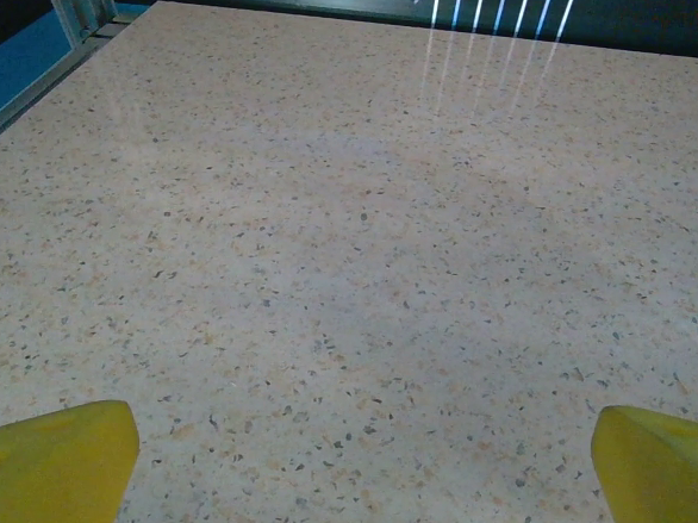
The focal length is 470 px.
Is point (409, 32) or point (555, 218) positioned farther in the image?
point (409, 32)

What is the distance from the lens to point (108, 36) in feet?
1.345

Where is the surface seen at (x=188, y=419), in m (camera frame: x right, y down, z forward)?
(-0.057, 0.057, 0.166)

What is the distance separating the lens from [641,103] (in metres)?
0.327

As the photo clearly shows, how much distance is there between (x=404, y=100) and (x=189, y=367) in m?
0.227

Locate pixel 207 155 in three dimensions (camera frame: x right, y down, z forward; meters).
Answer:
(-0.082, -0.061, 0.269)

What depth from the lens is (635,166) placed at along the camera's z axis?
276 mm

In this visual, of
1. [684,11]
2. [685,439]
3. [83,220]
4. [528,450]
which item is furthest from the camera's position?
[684,11]

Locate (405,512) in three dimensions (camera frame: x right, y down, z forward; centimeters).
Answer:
(1.8, 8.1, 14.8)

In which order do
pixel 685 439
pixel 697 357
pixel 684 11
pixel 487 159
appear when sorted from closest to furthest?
pixel 685 439 → pixel 697 357 → pixel 487 159 → pixel 684 11

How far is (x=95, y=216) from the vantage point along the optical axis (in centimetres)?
23.3

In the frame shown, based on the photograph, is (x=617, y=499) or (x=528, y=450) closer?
(x=617, y=499)

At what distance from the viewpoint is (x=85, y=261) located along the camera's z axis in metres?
0.214

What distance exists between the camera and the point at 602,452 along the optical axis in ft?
0.294

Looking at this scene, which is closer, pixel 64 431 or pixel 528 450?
pixel 64 431

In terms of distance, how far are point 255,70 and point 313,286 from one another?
0.677ft

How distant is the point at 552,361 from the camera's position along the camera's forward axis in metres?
0.185

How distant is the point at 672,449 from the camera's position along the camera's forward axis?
7.0 centimetres

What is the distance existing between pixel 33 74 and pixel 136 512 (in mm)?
378

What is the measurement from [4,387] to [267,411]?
9.9cm

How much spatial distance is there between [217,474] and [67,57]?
1.292 feet

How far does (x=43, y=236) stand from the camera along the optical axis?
0.223m
